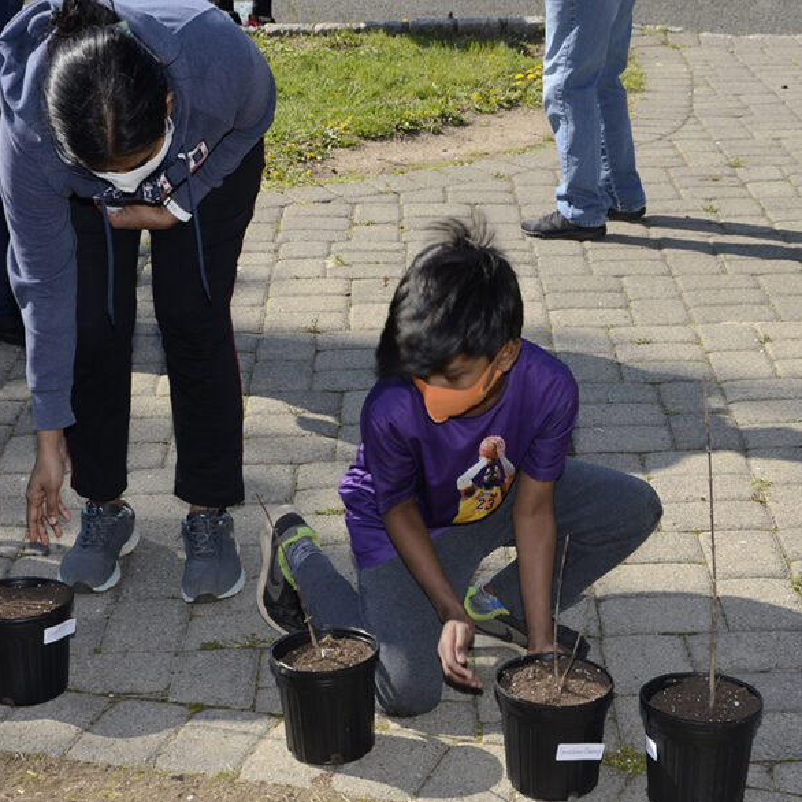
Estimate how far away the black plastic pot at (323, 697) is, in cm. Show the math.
Opposite edges: (323, 629), (323, 766)
Real span ≈ 33.5 cm
Apparent span = 766 - 629 = 137 px
Focal length ≈ 1480 px
Depth = focal length · real span / apparent span = 1480 · 33.5 / 137 = 361.9 cm
